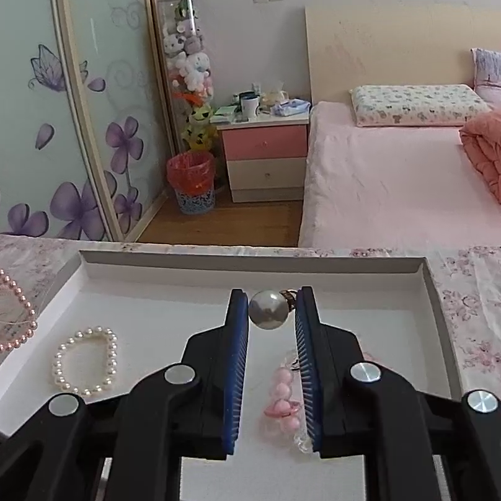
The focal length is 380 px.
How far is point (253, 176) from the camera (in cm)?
200.9
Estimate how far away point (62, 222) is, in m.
1.341
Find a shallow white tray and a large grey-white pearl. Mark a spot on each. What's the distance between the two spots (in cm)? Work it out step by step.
Shallow white tray: pixel (154, 301), depth ≈ 32.4 cm
Large grey-white pearl: pixel (267, 306), depth ≈ 12.7 cm
Offset in the image plane ≈ 11.6 cm
Depth offset = 32.4 - 12.7 = 19.7 cm
Distance = sqrt(offset in the image plane^2 + depth offset^2) = sqrt(11.6^2 + 19.7^2) = 22.9 cm
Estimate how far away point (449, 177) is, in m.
1.166
